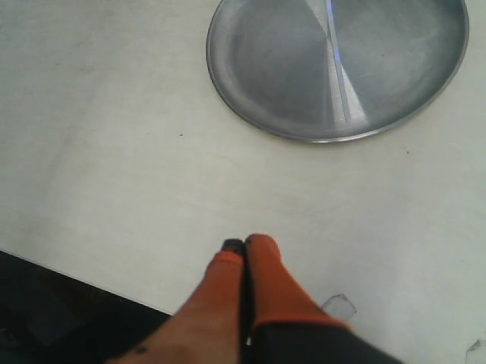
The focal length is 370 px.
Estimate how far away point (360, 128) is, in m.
0.356
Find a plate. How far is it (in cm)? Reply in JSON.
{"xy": [228, 83], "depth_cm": 41.0}
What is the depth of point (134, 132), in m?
0.422
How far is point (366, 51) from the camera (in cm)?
38.7
